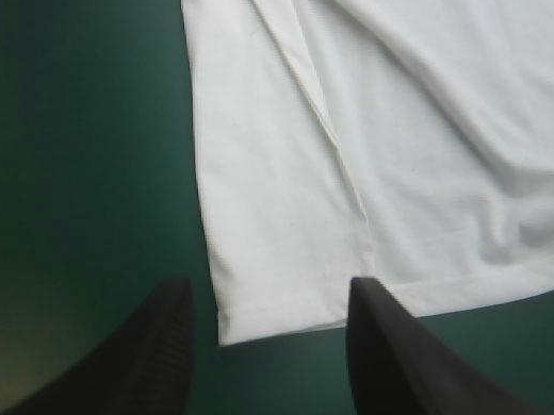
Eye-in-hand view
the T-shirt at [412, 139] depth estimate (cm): 35.5
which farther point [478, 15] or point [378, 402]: point [478, 15]
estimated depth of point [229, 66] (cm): 35.2
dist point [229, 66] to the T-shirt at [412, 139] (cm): 13.3
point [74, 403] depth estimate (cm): 7.1
